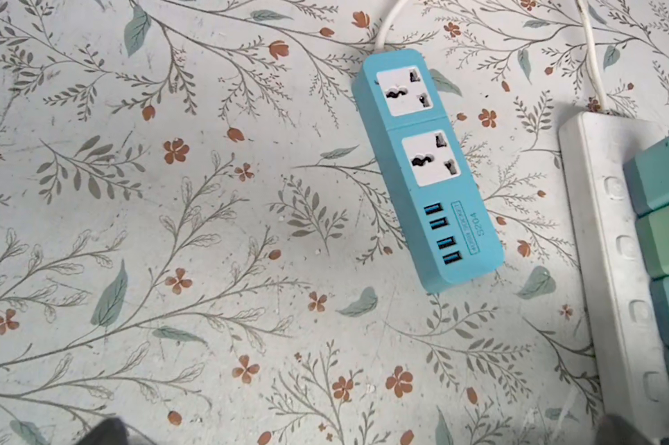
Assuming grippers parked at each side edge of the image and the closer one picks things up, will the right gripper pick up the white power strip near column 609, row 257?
Yes

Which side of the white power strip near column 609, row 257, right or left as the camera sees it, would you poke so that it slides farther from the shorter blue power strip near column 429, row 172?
Left

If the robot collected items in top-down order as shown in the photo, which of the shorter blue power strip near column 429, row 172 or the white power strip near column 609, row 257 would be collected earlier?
The shorter blue power strip

